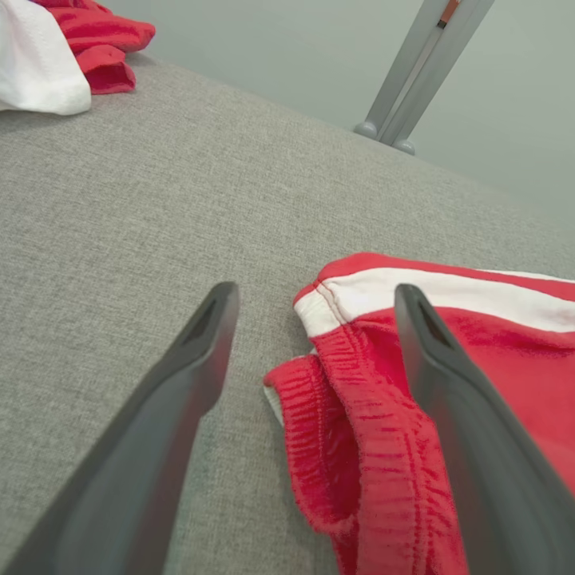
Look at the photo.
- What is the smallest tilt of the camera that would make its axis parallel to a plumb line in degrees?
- Approximately 39 deg.
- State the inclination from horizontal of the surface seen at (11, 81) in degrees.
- Approximately 60 deg.
